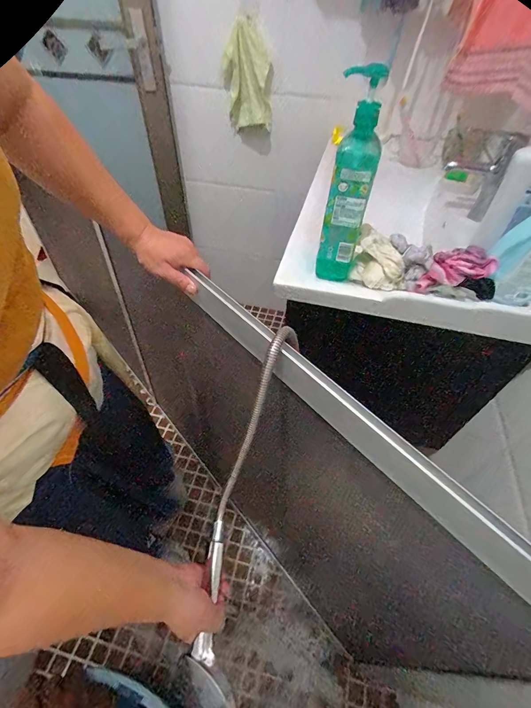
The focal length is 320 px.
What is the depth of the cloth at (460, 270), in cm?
52.5
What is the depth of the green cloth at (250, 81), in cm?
100.1
